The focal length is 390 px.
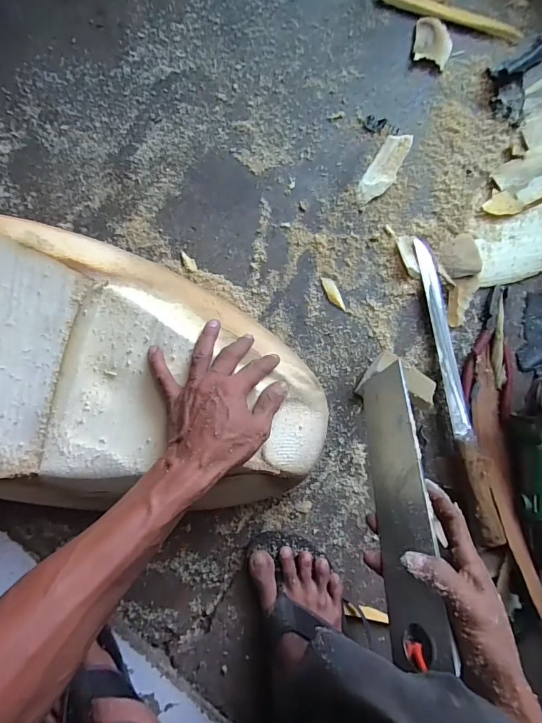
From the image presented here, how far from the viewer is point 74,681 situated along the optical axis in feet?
1.546

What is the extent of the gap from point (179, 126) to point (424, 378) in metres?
0.518

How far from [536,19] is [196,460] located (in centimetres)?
85.2

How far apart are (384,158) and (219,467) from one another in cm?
52.3

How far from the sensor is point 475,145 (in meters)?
0.608

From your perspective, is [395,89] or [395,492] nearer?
[395,492]

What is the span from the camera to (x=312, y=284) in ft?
1.898

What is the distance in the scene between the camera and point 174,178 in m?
0.585

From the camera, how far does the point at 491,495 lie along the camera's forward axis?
20.78 inches

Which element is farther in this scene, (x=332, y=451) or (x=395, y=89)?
(x=395, y=89)

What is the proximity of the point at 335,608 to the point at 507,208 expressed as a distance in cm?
61.7

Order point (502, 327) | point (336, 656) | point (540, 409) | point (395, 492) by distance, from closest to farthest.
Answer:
point (336, 656), point (395, 492), point (540, 409), point (502, 327)

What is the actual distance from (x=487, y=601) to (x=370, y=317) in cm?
36.6

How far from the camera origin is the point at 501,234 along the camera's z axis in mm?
592

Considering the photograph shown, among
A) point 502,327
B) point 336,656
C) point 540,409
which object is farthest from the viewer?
point 502,327

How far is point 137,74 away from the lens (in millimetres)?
598

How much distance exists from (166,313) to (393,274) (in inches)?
13.36

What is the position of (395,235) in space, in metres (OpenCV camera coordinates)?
(0.186, -0.189, 0.589)

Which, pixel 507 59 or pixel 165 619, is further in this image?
pixel 507 59

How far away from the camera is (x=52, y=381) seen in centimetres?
43.1

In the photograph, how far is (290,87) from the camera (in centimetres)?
60.8

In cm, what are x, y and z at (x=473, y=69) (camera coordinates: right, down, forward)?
(31.9, -46.0, 62.0)

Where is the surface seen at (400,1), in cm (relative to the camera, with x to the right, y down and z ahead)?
(20.6, -57.4, 62.7)
